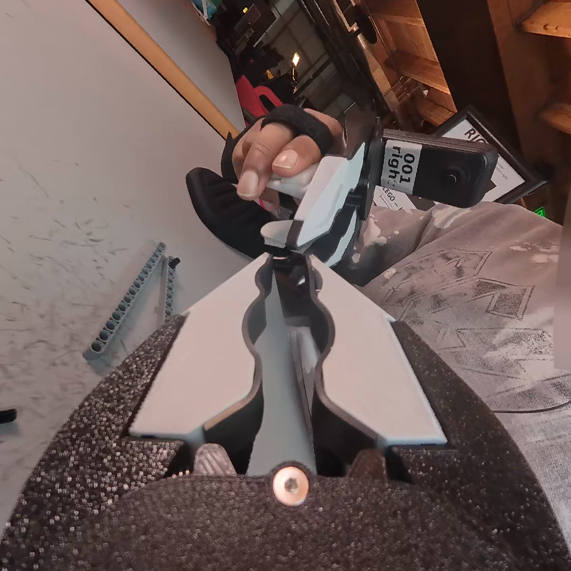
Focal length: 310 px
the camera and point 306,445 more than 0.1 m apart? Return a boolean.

true

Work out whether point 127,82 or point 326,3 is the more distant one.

Point 326,3 is farther.

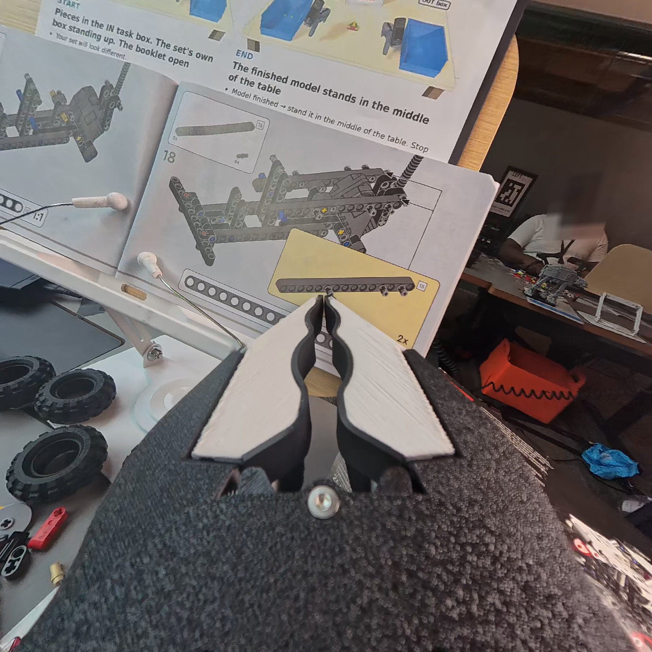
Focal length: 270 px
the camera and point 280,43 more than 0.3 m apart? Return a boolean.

false

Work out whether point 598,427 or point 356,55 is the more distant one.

Point 598,427 is farther.

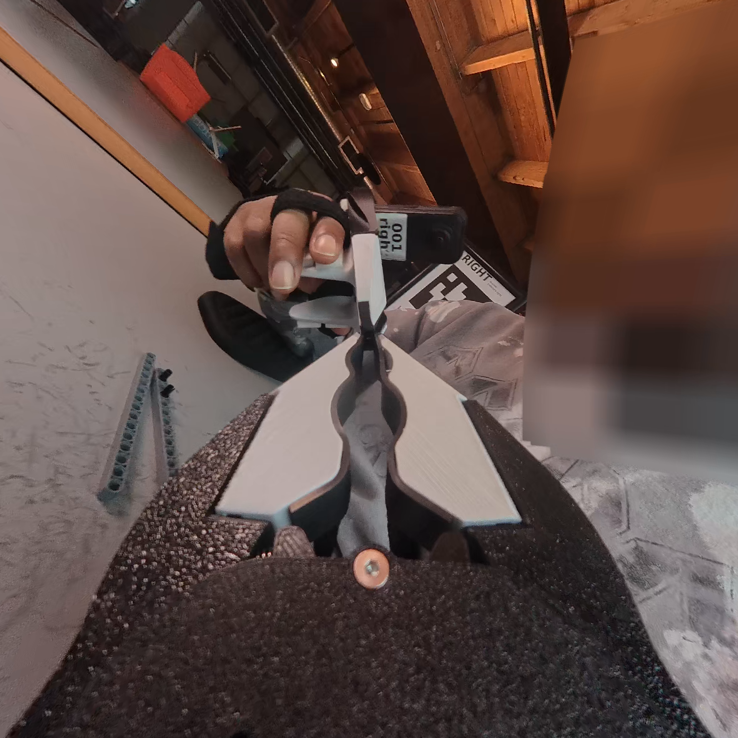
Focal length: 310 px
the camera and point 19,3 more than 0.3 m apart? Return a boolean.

true

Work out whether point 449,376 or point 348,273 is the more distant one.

Point 449,376 is farther.

